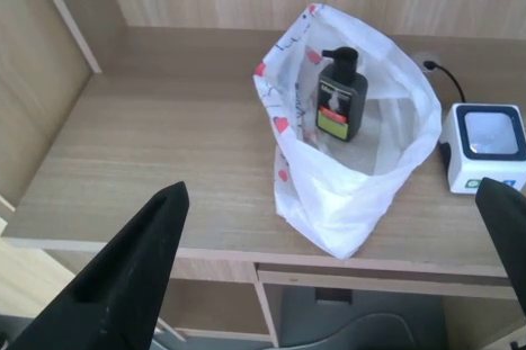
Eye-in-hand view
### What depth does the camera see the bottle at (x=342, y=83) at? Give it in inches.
Around 18.9 inches.

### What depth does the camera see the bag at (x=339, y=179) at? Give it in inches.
Around 14.8 inches.

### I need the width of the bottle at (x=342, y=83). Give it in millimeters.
Around 64 millimeters.

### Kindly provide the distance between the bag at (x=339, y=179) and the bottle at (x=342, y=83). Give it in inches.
Around 6.6 inches.

